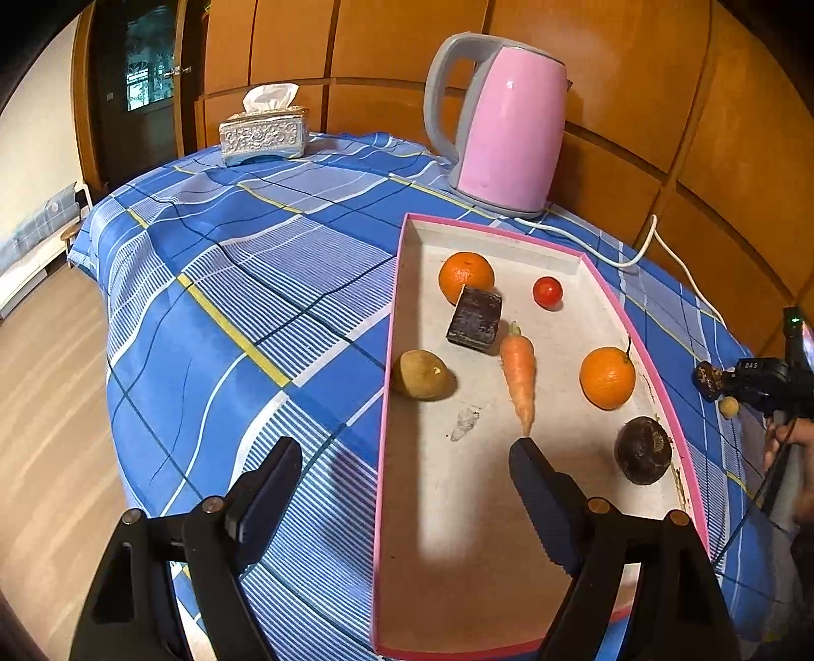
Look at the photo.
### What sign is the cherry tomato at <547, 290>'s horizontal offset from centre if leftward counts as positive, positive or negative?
Negative

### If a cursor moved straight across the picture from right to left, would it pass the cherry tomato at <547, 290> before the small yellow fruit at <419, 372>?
Yes

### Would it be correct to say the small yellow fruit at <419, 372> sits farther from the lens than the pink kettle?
No

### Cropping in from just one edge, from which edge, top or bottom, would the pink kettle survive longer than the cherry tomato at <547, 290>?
Bottom

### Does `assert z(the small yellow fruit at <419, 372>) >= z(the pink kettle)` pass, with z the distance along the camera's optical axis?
No

